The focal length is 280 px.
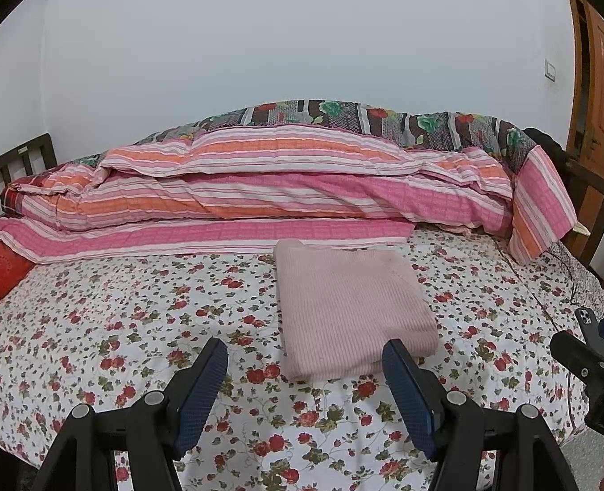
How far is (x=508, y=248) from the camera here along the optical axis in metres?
0.581

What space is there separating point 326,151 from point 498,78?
719mm

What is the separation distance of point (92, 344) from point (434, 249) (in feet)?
2.267

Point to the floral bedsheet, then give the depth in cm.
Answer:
(131, 318), 37.0 cm

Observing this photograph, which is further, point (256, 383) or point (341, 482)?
point (256, 383)

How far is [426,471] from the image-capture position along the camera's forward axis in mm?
205

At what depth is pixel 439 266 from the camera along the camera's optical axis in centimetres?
51.1

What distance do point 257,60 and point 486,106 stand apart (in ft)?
2.393

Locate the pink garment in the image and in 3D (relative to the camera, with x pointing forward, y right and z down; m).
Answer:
[353, 309], at (0.353, 0.069, 0.085)

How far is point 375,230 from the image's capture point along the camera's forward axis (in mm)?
605

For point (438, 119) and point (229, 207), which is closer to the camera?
point (229, 207)

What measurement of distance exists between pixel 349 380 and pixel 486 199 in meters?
0.587

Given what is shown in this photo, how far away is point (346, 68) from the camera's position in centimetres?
65.8

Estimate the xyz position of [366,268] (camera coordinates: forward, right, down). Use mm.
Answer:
(430, 104, 36)

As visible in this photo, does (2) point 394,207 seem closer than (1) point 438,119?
Yes

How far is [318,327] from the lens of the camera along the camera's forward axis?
338 millimetres

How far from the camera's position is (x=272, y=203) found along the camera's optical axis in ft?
1.928

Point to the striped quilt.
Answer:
(264,194)

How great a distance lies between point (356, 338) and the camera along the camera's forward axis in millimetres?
312

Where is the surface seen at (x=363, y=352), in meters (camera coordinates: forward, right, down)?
(0.300, 0.073, 0.125)
